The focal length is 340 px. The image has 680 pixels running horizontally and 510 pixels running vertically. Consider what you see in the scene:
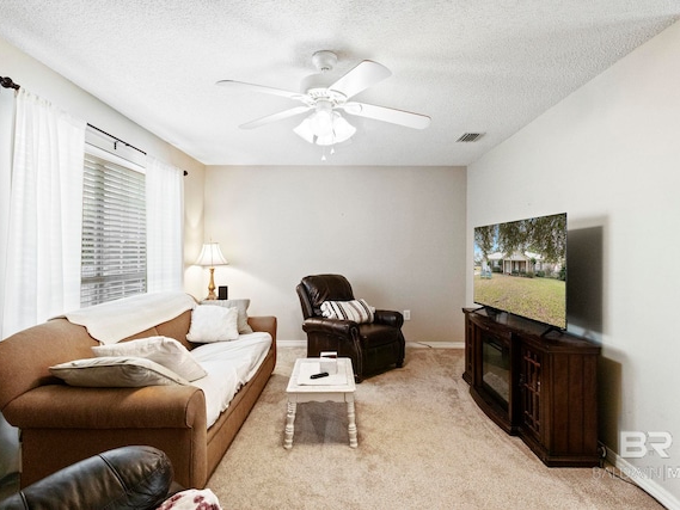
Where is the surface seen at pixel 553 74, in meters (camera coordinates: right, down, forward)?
(1.43, -1.20, 2.21)

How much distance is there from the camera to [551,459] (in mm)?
1967

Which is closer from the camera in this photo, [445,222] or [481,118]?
[481,118]

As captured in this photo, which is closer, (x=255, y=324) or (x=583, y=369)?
(x=583, y=369)

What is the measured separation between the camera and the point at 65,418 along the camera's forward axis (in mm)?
1624

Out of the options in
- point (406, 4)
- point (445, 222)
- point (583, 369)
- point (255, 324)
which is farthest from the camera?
point (445, 222)

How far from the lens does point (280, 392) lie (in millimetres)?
3134

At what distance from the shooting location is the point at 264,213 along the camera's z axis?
4.71m

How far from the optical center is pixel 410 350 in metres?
4.47

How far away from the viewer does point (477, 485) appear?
1841mm

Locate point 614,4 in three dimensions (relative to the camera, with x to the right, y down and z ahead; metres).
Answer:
(1.30, -1.19, 1.55)

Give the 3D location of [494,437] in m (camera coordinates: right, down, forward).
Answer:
(1.08, 1.28, 2.33)

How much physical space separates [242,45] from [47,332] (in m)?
1.90

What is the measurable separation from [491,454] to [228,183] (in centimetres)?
423

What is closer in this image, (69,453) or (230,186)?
(69,453)

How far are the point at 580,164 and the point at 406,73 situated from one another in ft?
4.59

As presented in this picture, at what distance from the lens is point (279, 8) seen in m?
1.67

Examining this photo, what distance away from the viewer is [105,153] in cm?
296

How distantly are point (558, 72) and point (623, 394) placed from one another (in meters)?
2.05

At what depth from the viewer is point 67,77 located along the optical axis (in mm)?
2440

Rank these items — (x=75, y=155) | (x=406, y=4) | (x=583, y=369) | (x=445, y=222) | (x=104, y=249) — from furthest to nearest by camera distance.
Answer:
(x=445, y=222) > (x=104, y=249) > (x=75, y=155) > (x=583, y=369) > (x=406, y=4)

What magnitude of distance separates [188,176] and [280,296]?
1902 millimetres

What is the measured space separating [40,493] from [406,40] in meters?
2.30
